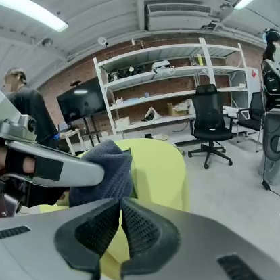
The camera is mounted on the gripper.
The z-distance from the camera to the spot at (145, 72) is 1.7m.
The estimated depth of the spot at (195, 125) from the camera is 1.7m.
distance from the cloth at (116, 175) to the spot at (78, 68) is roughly 3.2m
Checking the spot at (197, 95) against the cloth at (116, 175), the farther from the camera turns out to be the spot at (197, 95).
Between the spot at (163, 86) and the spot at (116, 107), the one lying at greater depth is the spot at (163, 86).
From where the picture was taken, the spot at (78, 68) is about 2.1m away.
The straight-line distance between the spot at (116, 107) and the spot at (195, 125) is 1.4m.
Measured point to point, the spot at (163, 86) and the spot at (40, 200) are 2.7m apart.
